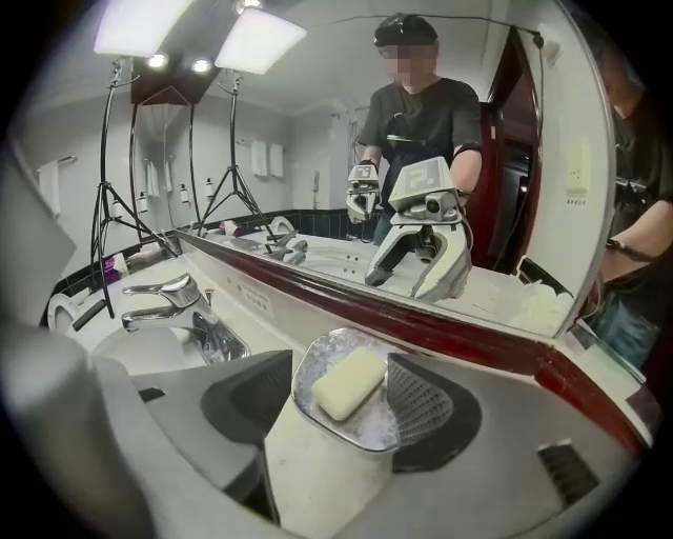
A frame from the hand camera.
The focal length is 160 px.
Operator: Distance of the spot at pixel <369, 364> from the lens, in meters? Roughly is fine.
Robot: Roughly 0.11 meters from the viewpoint.
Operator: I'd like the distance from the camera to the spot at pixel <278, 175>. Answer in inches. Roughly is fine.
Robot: I'd estimate 62 inches.
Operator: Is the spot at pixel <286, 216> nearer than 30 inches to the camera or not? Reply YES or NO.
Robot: NO.
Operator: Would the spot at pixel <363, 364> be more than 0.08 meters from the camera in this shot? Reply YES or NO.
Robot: YES.
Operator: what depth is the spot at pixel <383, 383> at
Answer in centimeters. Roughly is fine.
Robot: The camera is 11 centimeters from the spot at pixel <383, 383>.
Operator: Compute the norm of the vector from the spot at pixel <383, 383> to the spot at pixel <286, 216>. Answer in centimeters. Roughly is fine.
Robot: Close to 199 centimeters.
